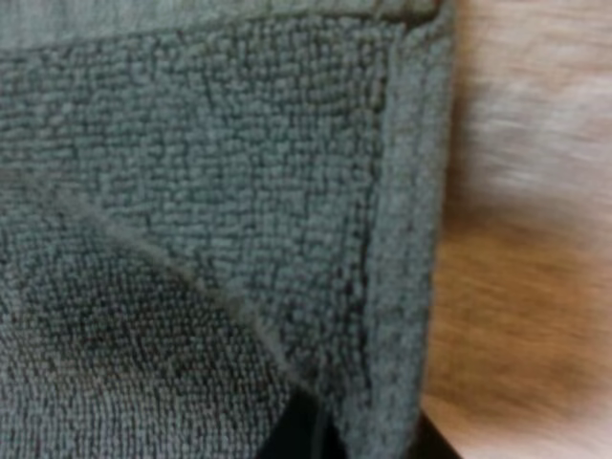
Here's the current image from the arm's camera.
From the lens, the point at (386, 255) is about 11 centimetres away.
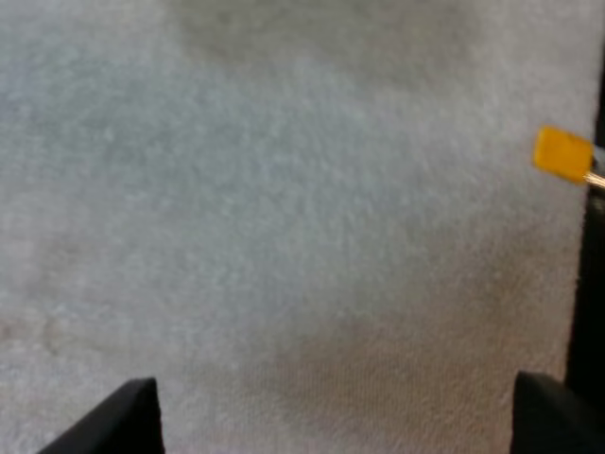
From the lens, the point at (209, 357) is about 29 centimetres away.
